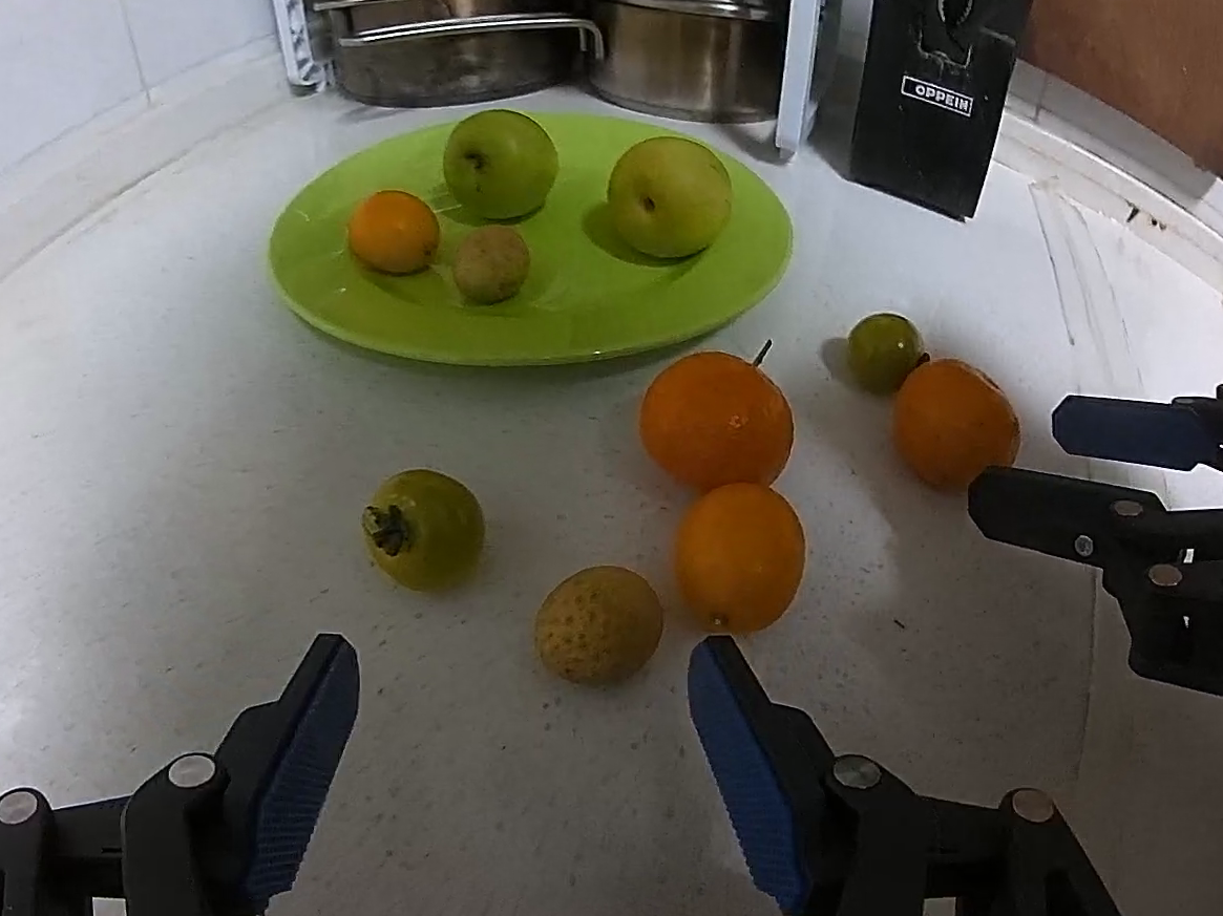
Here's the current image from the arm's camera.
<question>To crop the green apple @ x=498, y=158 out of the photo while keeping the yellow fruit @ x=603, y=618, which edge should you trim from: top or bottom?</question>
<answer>Top</answer>
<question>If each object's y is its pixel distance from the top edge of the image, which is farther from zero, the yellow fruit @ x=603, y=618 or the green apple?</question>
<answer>The yellow fruit</answer>
